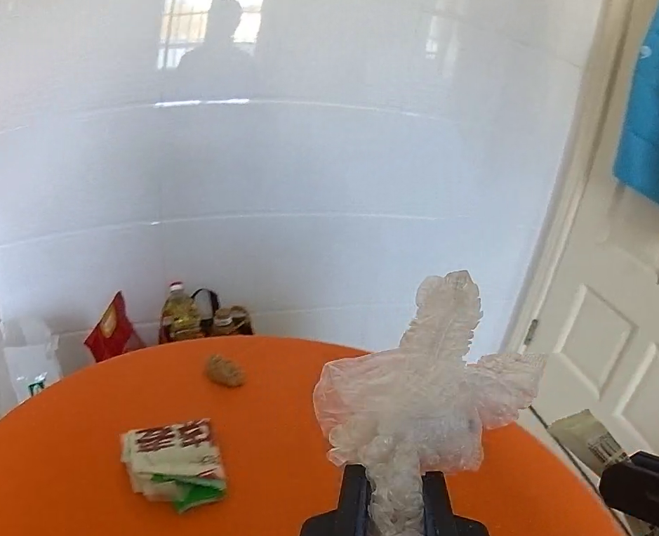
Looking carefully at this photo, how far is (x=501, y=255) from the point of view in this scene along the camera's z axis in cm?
99.8

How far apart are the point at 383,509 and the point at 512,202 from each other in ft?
3.17

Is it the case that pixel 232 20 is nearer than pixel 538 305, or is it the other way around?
pixel 232 20

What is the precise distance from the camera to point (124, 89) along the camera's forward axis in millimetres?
803

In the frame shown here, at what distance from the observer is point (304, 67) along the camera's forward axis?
817 millimetres

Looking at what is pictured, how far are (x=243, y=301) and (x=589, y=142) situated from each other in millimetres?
903

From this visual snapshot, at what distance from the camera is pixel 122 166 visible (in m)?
0.87

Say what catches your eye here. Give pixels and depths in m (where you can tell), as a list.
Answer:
- red bag [112, 333]
- crumpled clear plastic glove [425, 401]
- white bag [15, 362]: 0.685 m

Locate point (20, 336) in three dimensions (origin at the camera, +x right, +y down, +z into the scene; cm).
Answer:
(-63.5, 9.8, 72.4)

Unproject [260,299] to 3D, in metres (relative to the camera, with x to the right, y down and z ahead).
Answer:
(-0.160, 0.070, 1.014)

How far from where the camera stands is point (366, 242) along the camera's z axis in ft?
3.19

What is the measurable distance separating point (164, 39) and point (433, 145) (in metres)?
0.61

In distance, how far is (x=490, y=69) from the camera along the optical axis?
823mm

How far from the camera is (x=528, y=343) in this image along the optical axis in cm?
110.5

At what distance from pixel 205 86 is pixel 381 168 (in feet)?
1.34

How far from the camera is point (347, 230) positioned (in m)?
0.96
